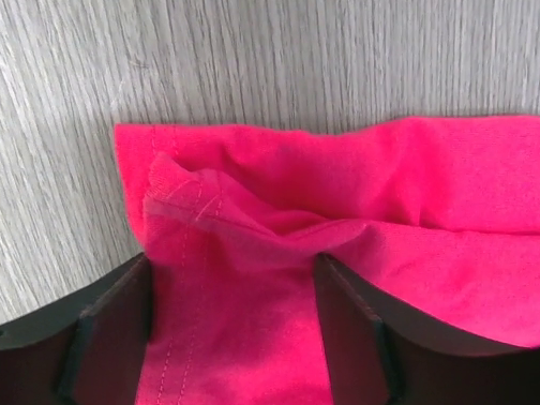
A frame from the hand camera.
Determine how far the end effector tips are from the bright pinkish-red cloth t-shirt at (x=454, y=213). 8.3cm
